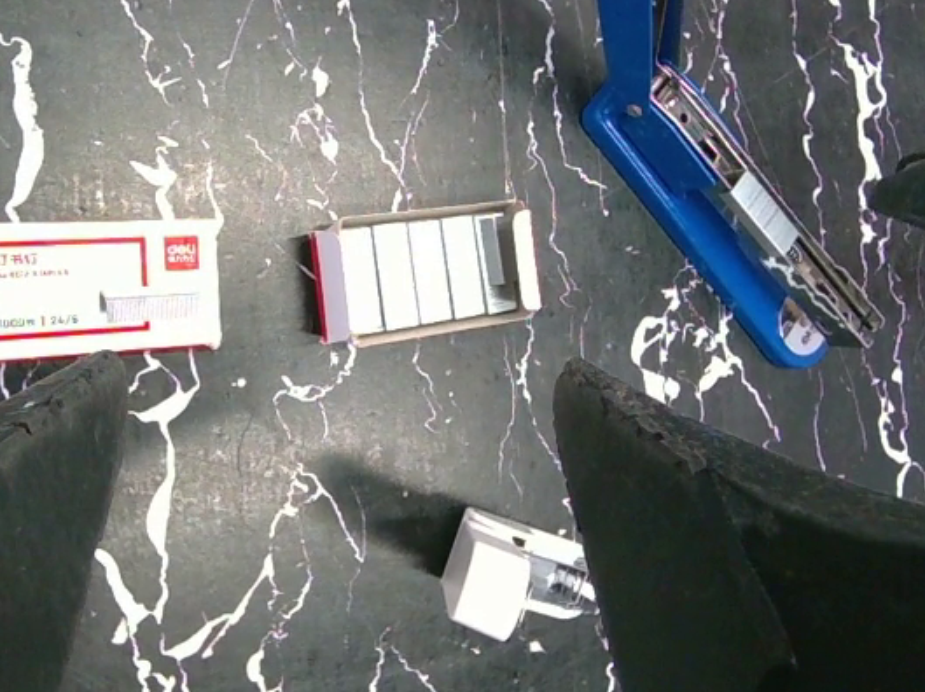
> For the next grasp on the blue stapler, shift left or shift right?
With the gripper as reference, the blue stapler sits to the right.
> The blue stapler — how far ahead of the fingertips along the approach axis in cm?
The gripper's remaining advance to be level with the blue stapler is 13.3 centimetres.
